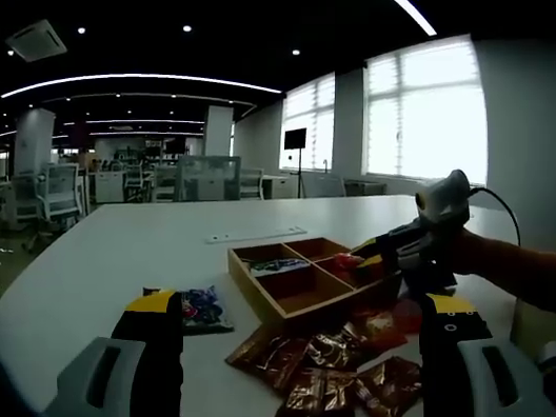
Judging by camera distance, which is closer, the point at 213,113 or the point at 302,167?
the point at 302,167

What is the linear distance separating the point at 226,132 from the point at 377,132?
13.427ft

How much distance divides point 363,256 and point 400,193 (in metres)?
2.51

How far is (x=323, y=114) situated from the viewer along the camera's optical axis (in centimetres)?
359.8

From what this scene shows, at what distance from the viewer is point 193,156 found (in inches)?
54.21

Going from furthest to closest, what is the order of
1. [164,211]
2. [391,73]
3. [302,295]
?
[391,73]
[164,211]
[302,295]

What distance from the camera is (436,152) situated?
1955mm

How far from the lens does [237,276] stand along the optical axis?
33.0 cm

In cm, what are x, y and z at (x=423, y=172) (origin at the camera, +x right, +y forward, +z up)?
(168.5, 213.3, 40.4)

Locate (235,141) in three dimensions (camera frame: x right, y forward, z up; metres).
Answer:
(-1.414, 6.870, 2.151)

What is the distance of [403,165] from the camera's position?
237.7cm

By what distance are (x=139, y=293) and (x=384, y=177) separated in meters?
2.88

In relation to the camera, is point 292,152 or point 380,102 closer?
point 380,102

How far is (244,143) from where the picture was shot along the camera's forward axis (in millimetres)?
6315

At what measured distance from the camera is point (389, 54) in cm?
221.6

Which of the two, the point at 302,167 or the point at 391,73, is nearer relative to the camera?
the point at 391,73

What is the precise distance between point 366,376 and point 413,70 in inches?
122.34

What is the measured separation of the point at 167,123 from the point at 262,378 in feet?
22.17

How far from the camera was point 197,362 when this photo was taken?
0.558 feet

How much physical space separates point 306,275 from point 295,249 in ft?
0.37

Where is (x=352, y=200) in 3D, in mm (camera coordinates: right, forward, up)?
(459, 1314, 46)

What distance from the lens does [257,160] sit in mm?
5732

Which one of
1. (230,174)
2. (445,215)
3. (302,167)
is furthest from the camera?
(302,167)
